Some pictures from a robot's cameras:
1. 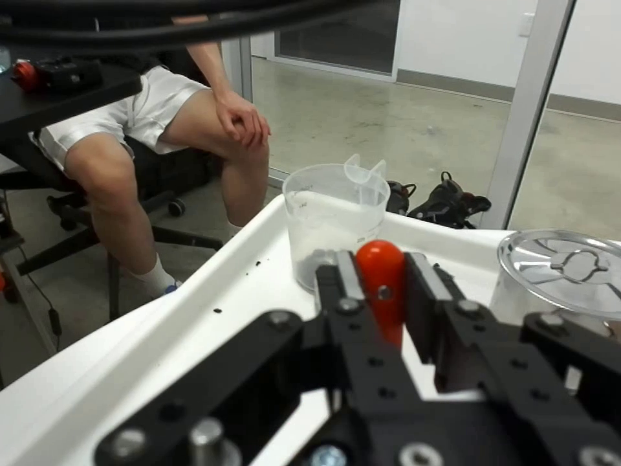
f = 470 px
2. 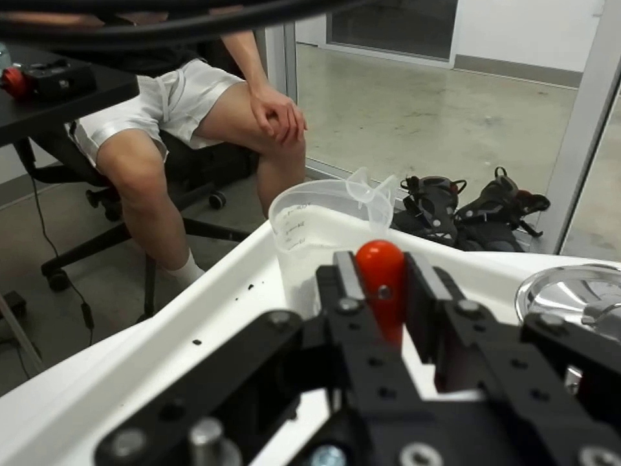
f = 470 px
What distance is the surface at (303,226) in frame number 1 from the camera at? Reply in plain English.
The surface at (303,226) in frame number 1 appears at a camera distance of 14.0 inches.

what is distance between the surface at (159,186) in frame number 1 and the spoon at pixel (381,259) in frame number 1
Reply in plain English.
distance from the surface at (159,186) in frame number 1 to the spoon at pixel (381,259) in frame number 1 is roughly 64.0 inches

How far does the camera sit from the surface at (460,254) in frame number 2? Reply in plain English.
Seen from the camera, the surface at (460,254) in frame number 2 lies at a depth of 14.8 inches.

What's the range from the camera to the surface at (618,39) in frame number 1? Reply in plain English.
The distance from the camera to the surface at (618,39) in frame number 1 is 101.2 inches.

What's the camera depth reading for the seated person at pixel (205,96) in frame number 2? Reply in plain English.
The camera sees the seated person at pixel (205,96) in frame number 2 at a depth of 43.6 inches.

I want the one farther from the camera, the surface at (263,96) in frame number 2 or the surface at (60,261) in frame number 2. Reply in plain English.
Comparing how far the surface at (263,96) in frame number 2 and the surface at (60,261) in frame number 2 are from the camera, the farther is the surface at (60,261) in frame number 2.

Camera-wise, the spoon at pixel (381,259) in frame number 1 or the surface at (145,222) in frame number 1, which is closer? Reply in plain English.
When the spoon at pixel (381,259) in frame number 1 and the surface at (145,222) in frame number 1 are compared by distance to the camera, the closer is the spoon at pixel (381,259) in frame number 1.

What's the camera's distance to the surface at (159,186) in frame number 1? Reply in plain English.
The surface at (159,186) in frame number 1 has a depth from the camera of 66.0 inches.

